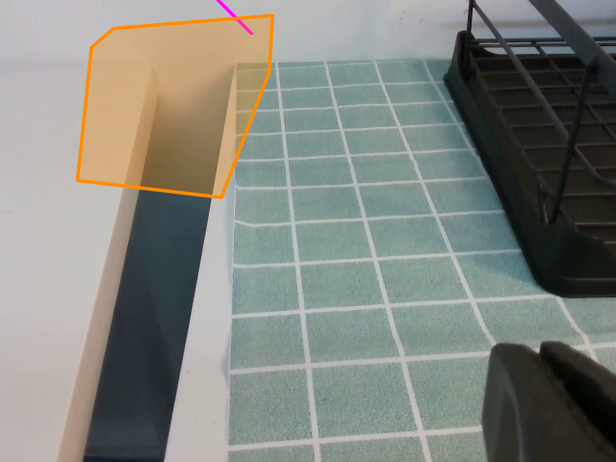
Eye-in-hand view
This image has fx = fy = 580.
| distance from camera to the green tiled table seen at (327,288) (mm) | 363 |
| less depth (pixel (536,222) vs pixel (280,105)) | pixel (536,222) |
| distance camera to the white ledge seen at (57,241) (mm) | 393 |
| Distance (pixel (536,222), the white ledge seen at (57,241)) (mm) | 312 |
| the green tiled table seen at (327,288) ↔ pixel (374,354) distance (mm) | 56 |
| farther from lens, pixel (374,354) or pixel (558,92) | pixel (558,92) |
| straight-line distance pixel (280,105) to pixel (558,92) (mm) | 248 |
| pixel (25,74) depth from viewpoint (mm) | 590 |
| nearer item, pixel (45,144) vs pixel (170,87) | pixel (45,144) |
